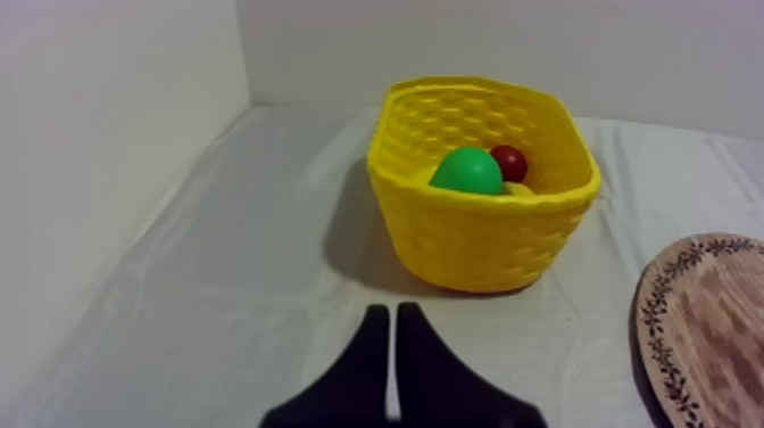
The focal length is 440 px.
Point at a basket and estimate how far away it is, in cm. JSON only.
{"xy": [483, 228], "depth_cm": 32.8}
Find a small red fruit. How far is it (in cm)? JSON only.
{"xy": [508, 161], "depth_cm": 46.5}
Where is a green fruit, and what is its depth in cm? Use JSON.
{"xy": [466, 171], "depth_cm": 40.9}
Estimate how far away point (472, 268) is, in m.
0.356
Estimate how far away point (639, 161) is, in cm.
50.5
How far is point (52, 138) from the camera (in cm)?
33.2
